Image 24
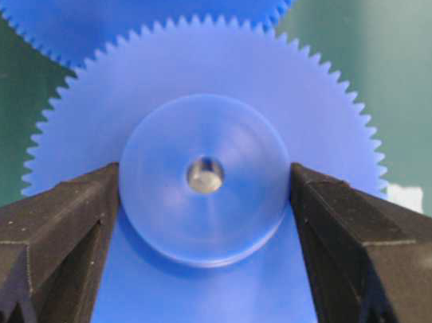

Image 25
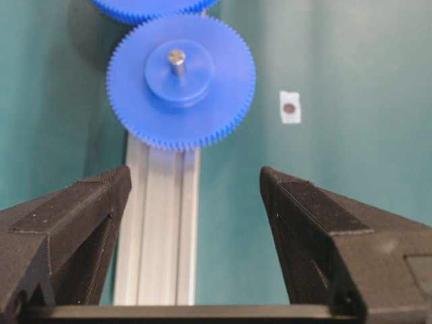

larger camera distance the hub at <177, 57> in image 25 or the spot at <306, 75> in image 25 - The spot at <306, 75> in image 25.
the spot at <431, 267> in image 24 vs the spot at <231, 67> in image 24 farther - The spot at <231, 67> in image 24.
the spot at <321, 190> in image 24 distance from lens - 5.3 inches.
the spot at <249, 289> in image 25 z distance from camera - 13.7 inches.
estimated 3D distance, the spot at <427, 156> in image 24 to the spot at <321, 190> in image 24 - 4.9 inches.
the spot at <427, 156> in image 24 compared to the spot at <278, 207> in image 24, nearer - The spot at <278, 207> in image 24.
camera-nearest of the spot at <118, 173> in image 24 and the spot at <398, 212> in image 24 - The spot at <398, 212> in image 24.
